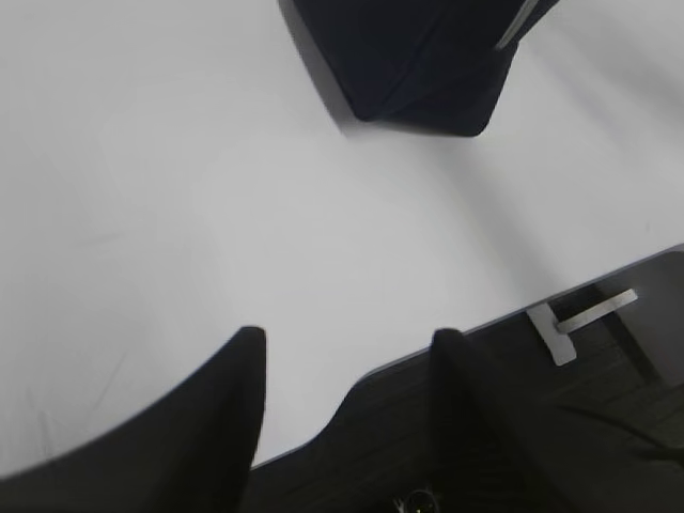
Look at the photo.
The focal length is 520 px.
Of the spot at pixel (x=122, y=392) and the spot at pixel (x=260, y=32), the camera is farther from the spot at pixel (x=260, y=32).
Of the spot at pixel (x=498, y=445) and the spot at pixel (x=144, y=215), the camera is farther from the spot at pixel (x=144, y=215).
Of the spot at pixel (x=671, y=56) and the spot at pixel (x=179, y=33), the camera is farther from the spot at pixel (x=671, y=56).
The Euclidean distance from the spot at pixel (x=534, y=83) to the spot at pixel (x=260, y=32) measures 26.4 cm.
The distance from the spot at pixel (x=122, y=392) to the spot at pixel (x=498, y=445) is 28.7 cm.
